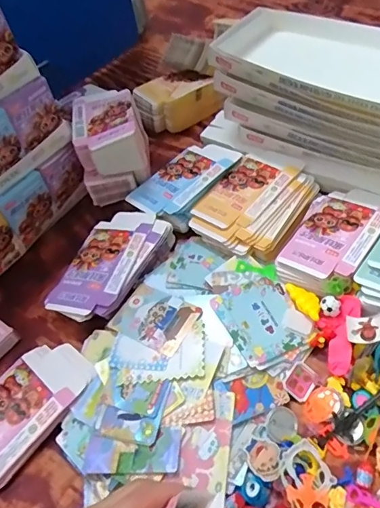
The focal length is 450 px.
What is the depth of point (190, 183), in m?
0.602
